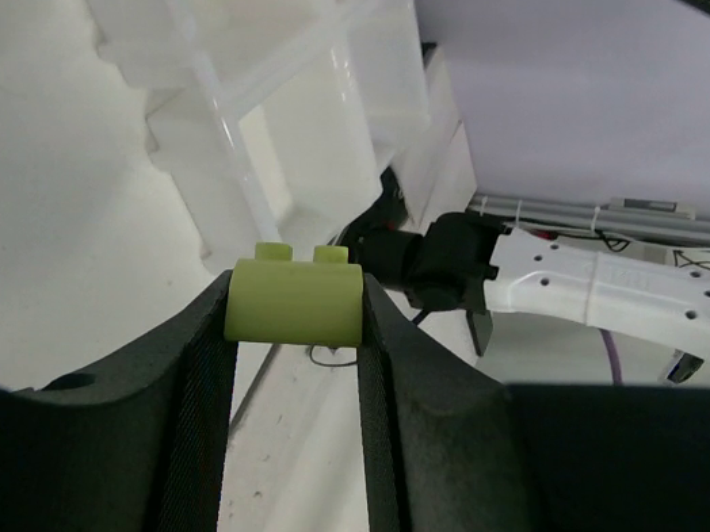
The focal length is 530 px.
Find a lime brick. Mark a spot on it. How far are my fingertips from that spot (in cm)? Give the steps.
Where the fingertips would meet: at (298, 279), depth ≈ 14.9 cm
Lime brick: at (296, 301), depth ≈ 12.5 cm
Ahead = object depth - fingertip depth = 12.5 - 14.9 = -2.4 cm
Right of the fingertips ≈ 0.0 cm
Down from the fingertips ≈ 0.2 cm
Straight-line distance = √(ahead² + right² + down²) = √((-2.4)² + 0.0² + 0.2²) = 2.4 cm
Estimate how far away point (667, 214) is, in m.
0.72
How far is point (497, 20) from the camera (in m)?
0.60
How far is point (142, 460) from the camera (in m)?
0.06
